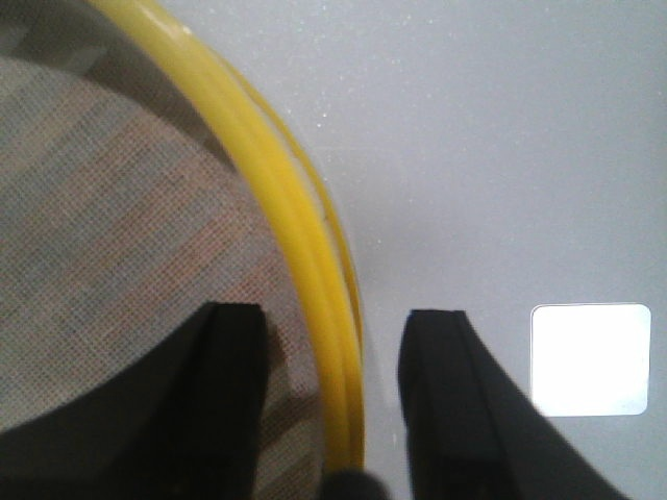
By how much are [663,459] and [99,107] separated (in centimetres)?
19.2

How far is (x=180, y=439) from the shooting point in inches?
3.03

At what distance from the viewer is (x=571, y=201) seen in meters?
0.15

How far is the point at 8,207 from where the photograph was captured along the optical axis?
139mm

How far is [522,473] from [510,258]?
0.09 metres

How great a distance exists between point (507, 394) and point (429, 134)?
0.09 m

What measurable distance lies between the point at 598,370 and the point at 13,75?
18.4cm

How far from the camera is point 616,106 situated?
0.484 feet

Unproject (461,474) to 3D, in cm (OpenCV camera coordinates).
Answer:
(1.8, 3.4, 7.1)

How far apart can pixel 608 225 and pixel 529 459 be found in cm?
10.1

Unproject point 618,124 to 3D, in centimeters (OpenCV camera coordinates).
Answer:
(8.2, -3.0, 14.8)

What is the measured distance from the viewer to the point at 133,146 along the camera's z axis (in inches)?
5.33

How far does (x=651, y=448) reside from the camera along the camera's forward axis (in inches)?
6.14

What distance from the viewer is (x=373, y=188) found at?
152 millimetres

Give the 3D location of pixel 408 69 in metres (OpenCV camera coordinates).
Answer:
(0.021, -0.046, 0.149)

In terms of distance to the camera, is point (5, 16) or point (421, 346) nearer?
point (421, 346)

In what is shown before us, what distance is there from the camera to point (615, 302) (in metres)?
0.15

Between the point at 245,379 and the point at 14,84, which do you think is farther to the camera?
the point at 14,84

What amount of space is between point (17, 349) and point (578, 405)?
0.17 m

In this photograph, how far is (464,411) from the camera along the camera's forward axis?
8.1cm

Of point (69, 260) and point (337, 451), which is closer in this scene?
point (337, 451)
